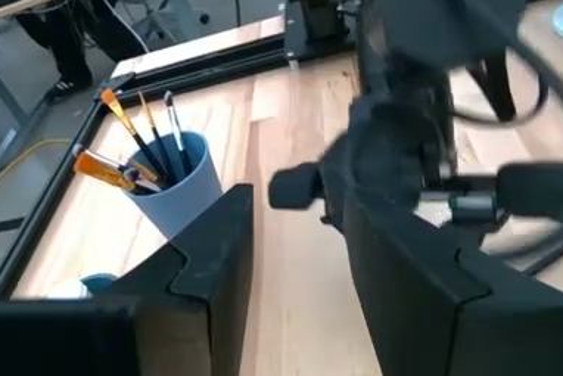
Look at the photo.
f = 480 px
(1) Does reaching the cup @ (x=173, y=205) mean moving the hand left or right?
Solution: Left
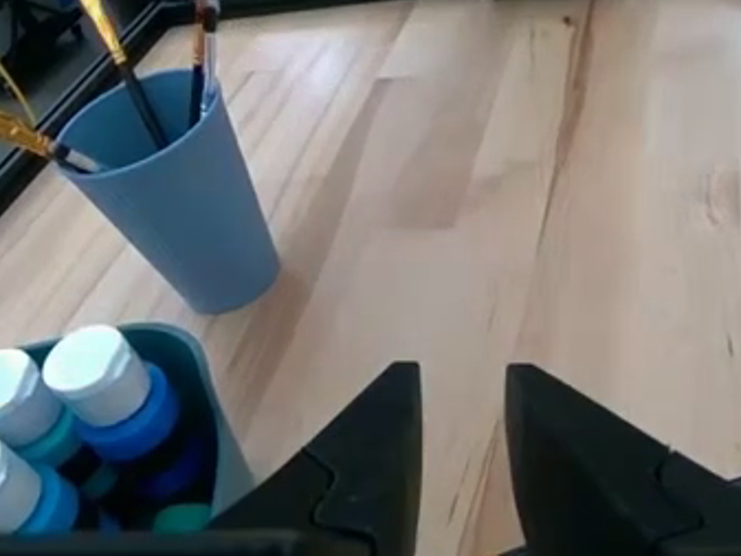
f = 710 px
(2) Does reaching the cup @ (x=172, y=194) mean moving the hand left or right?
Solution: Left
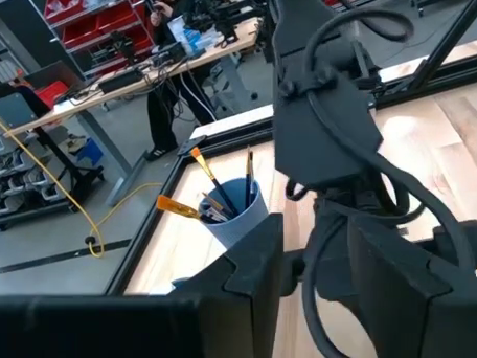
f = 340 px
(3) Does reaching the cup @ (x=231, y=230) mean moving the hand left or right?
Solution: Left
